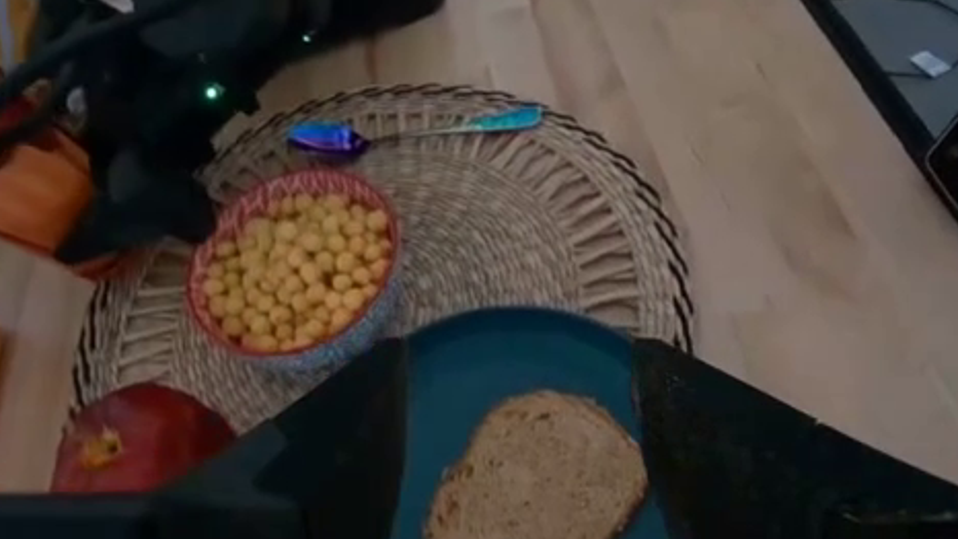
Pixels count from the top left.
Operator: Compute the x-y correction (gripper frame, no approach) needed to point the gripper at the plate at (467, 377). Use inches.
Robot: 0.5 in left, 5.0 in down
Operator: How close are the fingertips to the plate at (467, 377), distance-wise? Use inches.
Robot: 10.0 in
